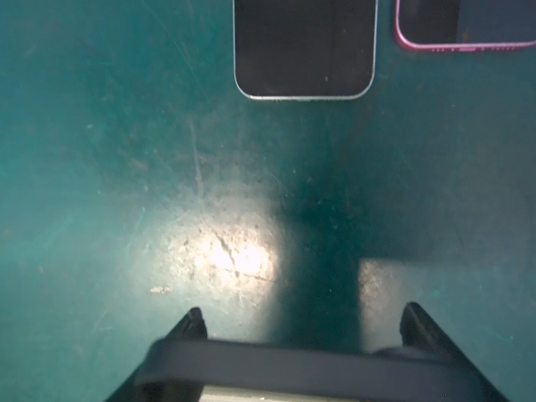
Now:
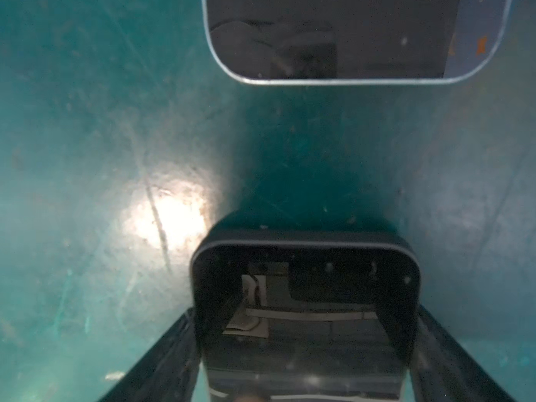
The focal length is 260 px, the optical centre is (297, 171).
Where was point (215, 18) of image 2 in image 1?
[239, 69]
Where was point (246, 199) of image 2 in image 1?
[249, 164]
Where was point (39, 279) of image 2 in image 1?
[126, 213]
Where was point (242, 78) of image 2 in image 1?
[249, 95]
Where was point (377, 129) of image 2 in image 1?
[321, 125]
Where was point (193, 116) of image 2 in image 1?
[224, 117]
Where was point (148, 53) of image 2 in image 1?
[205, 85]
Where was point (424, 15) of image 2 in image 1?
[338, 67]
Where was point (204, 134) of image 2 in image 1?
[229, 126]
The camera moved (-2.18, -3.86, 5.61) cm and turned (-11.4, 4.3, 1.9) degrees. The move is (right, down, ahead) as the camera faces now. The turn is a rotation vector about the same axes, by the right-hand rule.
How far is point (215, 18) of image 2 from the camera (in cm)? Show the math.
Match in image 1: (239, 69)
Lens distortion: small, but non-square pixels can throw off triangulation
Depth ≈ 6.3 cm
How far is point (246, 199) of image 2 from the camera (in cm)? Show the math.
Match in image 1: (249, 164)
Lens distortion: small
Corrected for the turn = (249, 164) rotated by (11.4, -4.3, -1.9) degrees = (226, 113)
Parallax in y = 113 − 199 = -86 px
Pixels from centre = 113 − 171 = -58 px
Depth = (focal length × move down − pixels from centre × move ahead) / parallax = (260 × (-3.86) − (-58) × 5.61) / (-86) = (-1003.6 − (-325.38)) / (-86) = -678.22 / (-86) = 7.9 cm
